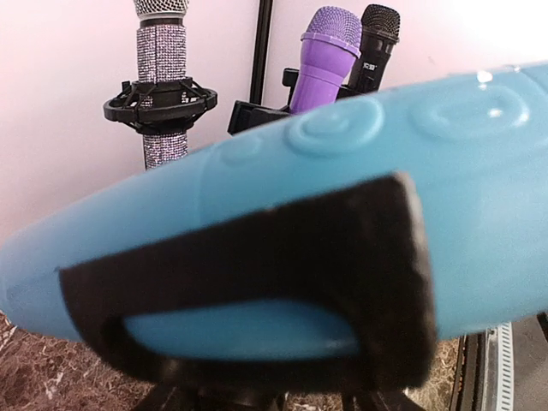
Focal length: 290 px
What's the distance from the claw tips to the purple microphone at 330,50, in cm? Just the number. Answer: 20.4
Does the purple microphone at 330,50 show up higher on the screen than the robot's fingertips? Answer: yes
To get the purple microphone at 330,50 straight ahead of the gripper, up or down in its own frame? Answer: up
